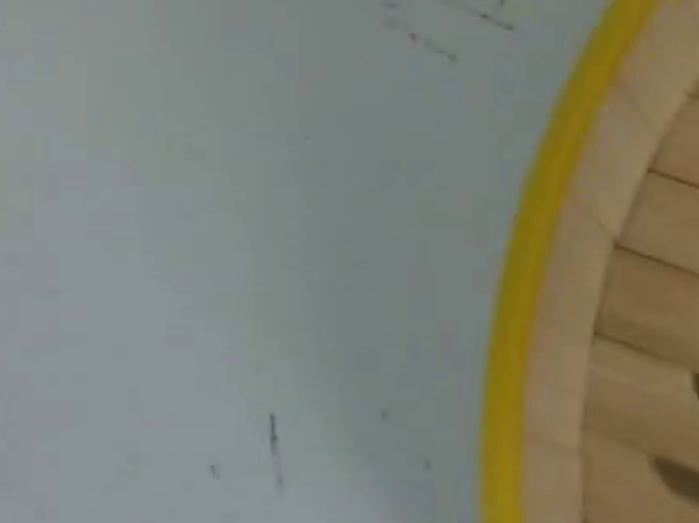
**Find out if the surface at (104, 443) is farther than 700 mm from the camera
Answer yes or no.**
no

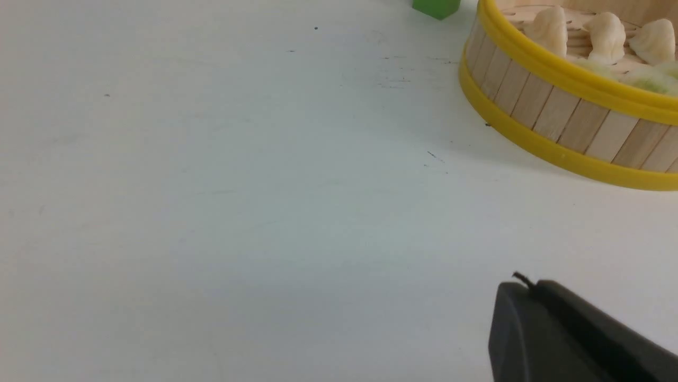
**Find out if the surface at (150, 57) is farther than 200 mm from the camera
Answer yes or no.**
yes

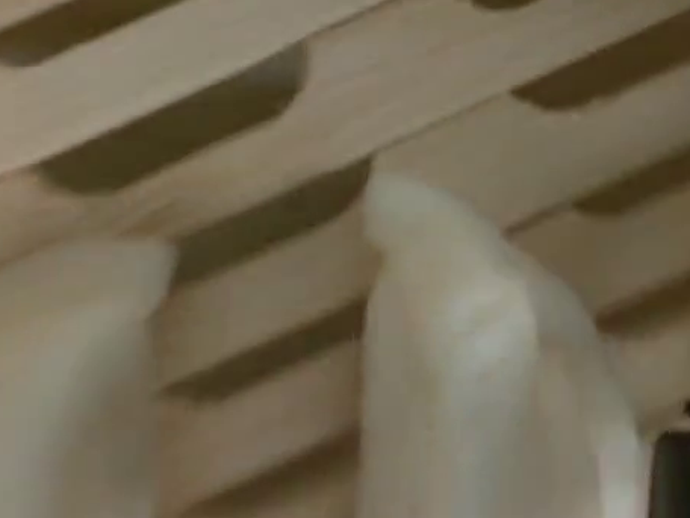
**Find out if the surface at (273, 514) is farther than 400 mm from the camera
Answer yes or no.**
no

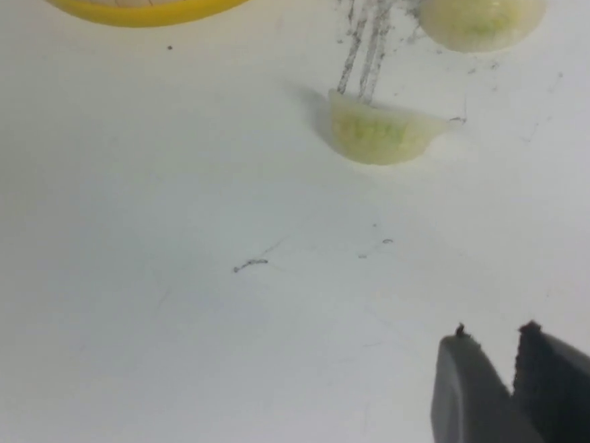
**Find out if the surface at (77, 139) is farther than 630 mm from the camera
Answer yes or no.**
no

